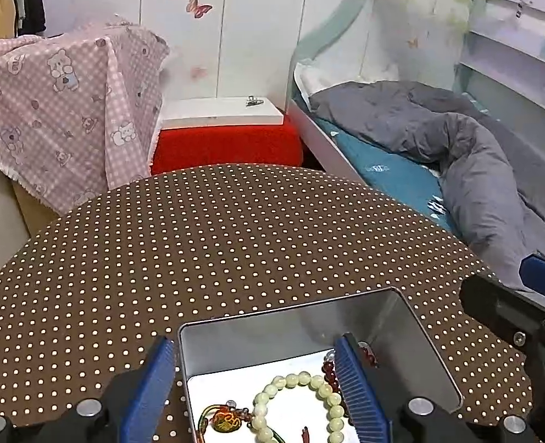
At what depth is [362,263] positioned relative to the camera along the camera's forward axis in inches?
12.81

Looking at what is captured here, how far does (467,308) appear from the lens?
12.5 cm

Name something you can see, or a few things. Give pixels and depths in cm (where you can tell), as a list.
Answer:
- red-corded charm [226,420]: 18.3 cm
- open metal tin [434,356]: 17.2 cm
- pale green bead bracelet [297,420]
- round table [231,247]: 32.3 cm

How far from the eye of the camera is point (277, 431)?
187 mm

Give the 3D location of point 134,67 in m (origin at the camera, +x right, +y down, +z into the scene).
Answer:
(-0.470, -0.552, 1.033)

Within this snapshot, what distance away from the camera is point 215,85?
1.61 m

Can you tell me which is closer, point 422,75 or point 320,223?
point 320,223

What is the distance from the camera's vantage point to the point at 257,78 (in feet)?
5.39

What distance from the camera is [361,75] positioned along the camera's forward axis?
1.73 m

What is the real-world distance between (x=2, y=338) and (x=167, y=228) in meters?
0.20

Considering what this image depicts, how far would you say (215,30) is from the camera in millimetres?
1439

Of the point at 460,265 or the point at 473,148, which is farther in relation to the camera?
the point at 473,148

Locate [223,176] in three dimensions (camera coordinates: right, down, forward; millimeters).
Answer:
(-60, -57, 420)

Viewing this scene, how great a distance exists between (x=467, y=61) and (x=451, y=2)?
394 mm

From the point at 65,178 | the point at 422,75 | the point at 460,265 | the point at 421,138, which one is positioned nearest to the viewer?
the point at 460,265

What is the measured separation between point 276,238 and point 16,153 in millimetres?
980

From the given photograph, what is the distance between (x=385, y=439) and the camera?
0.06 metres

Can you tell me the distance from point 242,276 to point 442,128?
1.07 metres
